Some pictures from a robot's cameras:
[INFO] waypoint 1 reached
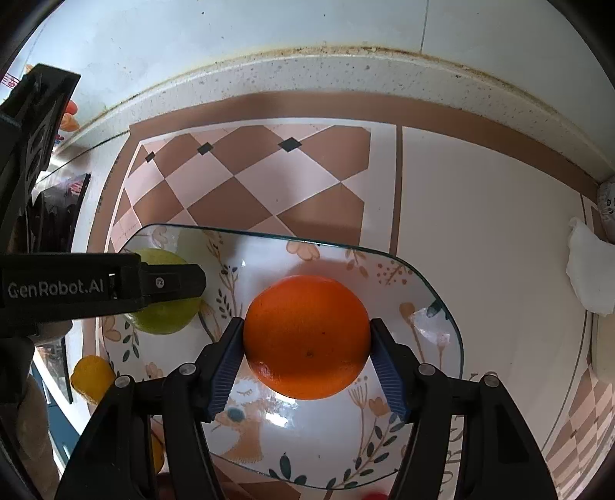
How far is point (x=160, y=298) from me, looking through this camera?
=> 94mm.
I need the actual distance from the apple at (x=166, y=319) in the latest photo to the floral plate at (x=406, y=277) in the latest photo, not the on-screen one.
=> 133mm.
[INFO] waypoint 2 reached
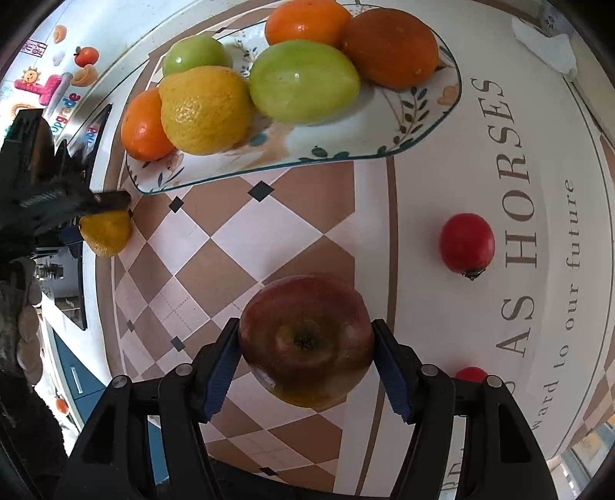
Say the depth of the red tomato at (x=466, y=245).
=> 94mm.
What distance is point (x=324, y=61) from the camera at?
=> 83mm.
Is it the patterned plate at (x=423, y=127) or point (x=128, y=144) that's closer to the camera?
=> The patterned plate at (x=423, y=127).
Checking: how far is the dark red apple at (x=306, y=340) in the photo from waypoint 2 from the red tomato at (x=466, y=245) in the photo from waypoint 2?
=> 85mm.
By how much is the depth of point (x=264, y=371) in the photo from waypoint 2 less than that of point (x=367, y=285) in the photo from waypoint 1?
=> 42mm.
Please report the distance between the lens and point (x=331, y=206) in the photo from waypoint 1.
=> 156mm.
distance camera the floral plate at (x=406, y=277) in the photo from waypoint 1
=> 115mm.
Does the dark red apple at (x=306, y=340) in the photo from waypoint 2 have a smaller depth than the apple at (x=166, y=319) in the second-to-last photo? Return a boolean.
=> True
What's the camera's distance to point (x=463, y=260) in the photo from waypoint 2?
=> 96mm.
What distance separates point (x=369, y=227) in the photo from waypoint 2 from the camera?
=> 131mm.
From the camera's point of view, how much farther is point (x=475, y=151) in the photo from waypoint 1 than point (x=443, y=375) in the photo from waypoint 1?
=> 78mm.
